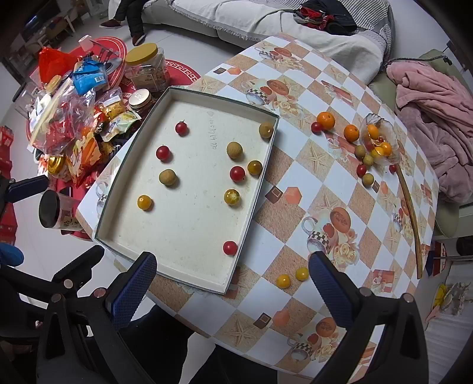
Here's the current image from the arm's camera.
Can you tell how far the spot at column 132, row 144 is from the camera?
Depth: 0.246 m.

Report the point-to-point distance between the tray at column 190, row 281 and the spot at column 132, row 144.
Roughly 0.224 m in a straight line.

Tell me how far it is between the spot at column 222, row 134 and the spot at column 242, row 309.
About 0.284 m apart.

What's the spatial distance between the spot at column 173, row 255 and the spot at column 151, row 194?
My estimate is 0.101 m.

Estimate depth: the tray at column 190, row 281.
0.230 m or so.

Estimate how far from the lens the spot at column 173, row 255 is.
Maybe 0.250 m.

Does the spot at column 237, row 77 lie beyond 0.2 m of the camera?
yep

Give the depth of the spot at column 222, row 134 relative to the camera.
It's about 0.291 m away.

